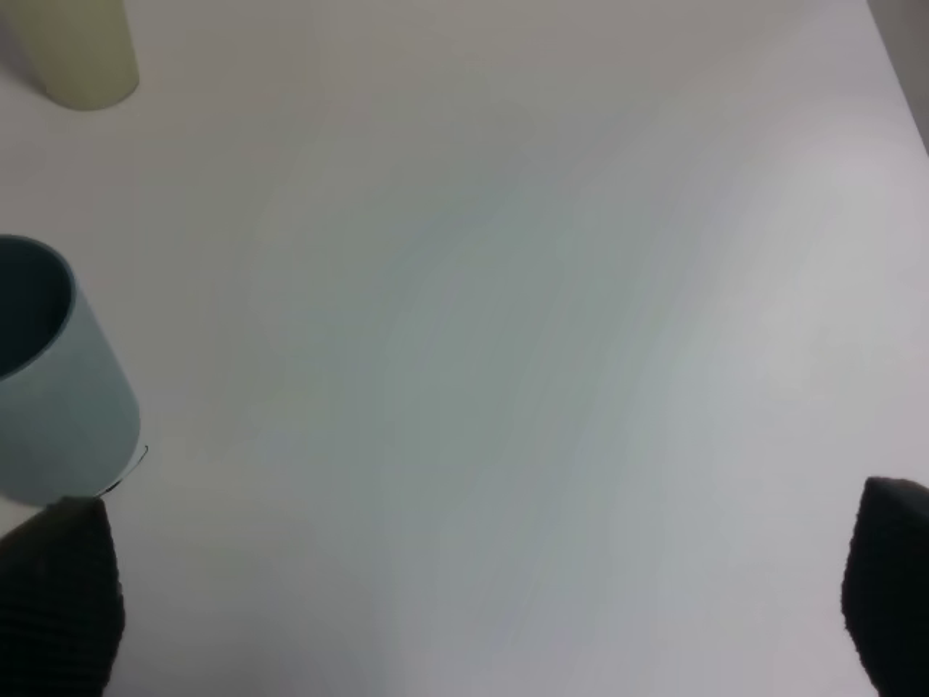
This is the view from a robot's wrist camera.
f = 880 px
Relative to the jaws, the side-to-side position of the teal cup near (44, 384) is 0.115 m to the left.
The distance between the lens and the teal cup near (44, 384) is 0.245 m.
